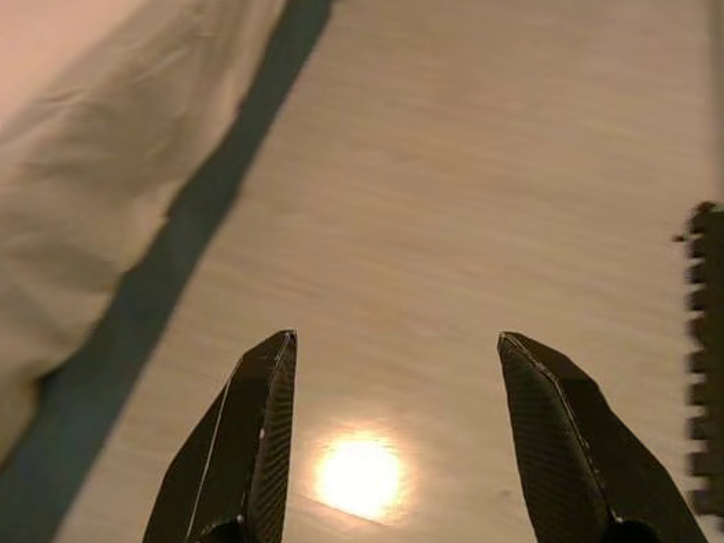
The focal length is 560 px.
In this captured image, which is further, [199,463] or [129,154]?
[129,154]

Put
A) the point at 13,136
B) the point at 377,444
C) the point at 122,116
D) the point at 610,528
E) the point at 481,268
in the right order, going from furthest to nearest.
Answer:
the point at 481,268
the point at 377,444
the point at 122,116
the point at 13,136
the point at 610,528

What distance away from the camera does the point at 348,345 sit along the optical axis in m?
0.855

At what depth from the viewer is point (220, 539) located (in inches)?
2.68

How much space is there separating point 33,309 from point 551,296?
2.380ft

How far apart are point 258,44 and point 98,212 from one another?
40.3 centimetres

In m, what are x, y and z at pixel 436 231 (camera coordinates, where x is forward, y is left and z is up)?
(0.956, -0.125, 0.068)

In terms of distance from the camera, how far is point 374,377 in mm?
836

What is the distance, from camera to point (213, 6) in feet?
2.431

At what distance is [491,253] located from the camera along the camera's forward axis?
0.938 metres

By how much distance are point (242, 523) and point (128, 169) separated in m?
0.657

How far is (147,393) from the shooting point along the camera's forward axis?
32.14 inches

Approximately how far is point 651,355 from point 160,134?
0.781 m

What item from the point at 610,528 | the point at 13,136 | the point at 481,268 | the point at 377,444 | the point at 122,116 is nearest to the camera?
the point at 610,528

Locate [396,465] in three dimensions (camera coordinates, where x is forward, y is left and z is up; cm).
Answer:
(78.0, -4.7, -27.1)

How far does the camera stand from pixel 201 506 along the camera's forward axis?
0.069 m

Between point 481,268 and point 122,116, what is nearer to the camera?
point 122,116

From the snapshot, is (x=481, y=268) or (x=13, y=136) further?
(x=481, y=268)

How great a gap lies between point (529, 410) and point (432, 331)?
78.0 centimetres

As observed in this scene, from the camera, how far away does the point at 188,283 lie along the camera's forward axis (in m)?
0.895

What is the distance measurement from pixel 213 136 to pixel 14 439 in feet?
1.491

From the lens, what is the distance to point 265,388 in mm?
88

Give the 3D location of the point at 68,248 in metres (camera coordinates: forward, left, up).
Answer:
(0.582, 0.311, 0.025)
